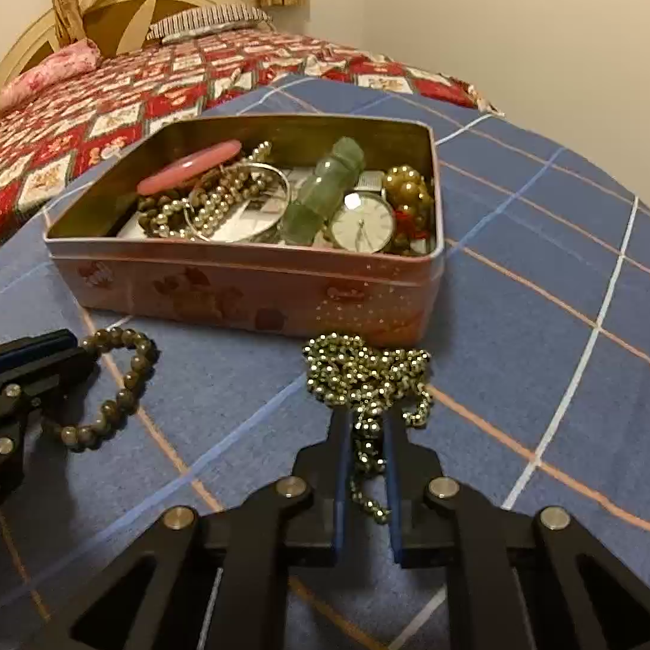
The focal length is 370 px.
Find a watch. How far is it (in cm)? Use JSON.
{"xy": [365, 224], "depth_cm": 16.6}
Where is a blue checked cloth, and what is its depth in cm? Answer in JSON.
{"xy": [596, 385], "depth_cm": 14.5}
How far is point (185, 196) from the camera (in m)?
0.198
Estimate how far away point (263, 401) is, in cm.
13.8
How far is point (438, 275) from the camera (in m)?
0.131
